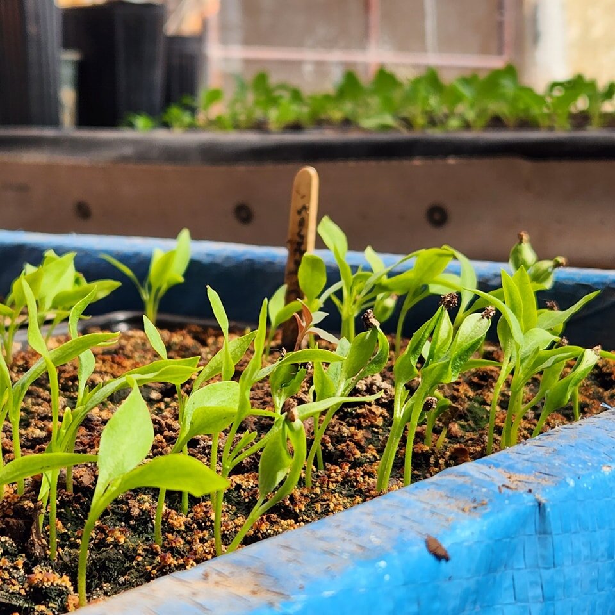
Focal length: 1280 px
depth check: the black plastic container located at (183,67) vs the wooden plant marker, which is farther
[a] the wooden plant marker
[b] the black plastic container
=> [b]
Would the young plant located at (239,407) make it through a 1 centimetre-wide passage?
[a] No
[b] Yes
=> [a]
Can u tell how long the young plant located at (239,407) is
[a] 17.7 centimetres
[b] 11.0 centimetres
[c] 6.8 centimetres
[d] 28.6 centimetres
=> [c]
How wide should I open the fingers to get around the wooden plant marker?
=> 1.0 centimetres
